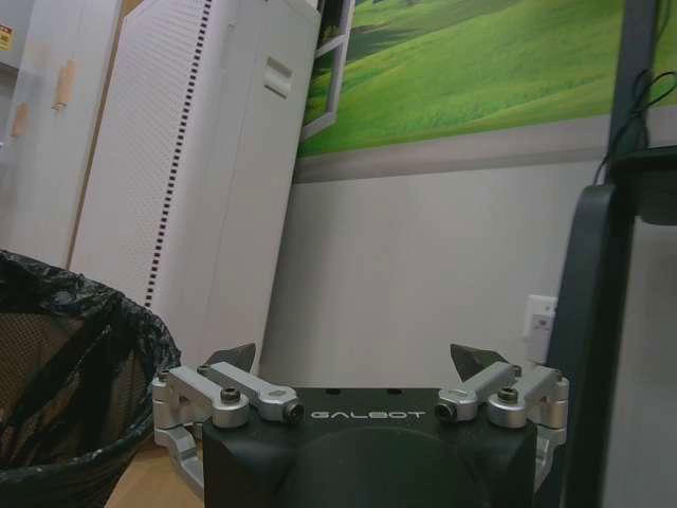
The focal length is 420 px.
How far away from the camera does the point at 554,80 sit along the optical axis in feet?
2.69

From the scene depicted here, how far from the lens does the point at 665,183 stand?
0.48 metres

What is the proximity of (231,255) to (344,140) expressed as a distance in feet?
1.69

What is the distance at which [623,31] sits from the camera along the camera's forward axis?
0.63m

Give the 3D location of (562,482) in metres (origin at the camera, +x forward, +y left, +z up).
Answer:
(0.443, -0.248, -0.244)

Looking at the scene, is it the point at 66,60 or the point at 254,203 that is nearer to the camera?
the point at 254,203

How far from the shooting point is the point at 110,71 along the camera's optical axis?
1213 mm

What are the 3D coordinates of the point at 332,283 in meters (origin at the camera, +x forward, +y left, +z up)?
(1.142, 0.000, -0.072)

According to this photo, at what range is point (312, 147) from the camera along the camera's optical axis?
129.3cm

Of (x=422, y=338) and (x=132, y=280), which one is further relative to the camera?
(x=422, y=338)

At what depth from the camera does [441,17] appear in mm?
1037

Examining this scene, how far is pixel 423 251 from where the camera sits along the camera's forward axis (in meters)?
0.96

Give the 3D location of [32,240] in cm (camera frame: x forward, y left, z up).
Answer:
(143.7, 105.0, 5.6)

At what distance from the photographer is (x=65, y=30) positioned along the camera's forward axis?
1.64 m

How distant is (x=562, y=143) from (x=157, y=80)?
87.7cm

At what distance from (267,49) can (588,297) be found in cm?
81.5

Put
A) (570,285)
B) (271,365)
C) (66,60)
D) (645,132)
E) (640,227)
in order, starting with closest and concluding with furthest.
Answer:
(570,285) → (645,132) → (640,227) → (271,365) → (66,60)

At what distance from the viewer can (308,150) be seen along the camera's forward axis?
130.1 cm

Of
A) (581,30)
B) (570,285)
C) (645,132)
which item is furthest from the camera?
(581,30)

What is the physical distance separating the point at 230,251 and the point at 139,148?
328 mm

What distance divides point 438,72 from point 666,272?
2.161ft

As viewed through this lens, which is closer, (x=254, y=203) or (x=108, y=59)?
(x=254, y=203)

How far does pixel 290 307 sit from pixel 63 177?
0.83 metres
